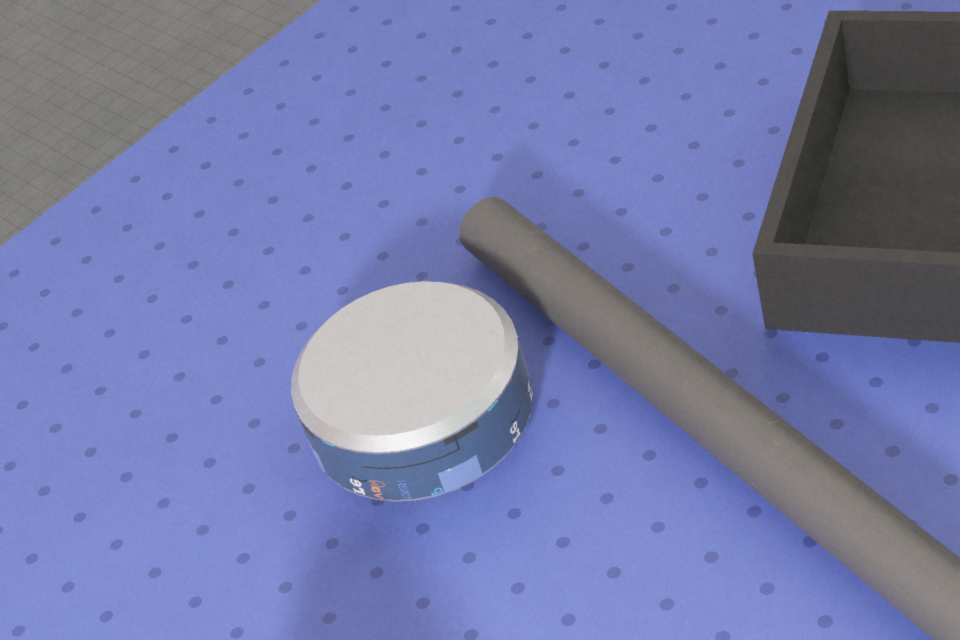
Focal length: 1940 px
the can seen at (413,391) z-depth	69 cm
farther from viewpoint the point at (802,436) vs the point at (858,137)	the point at (858,137)
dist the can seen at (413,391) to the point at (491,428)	3 cm
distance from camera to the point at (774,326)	72 cm
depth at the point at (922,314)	69 cm
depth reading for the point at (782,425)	65 cm
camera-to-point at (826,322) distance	71 cm
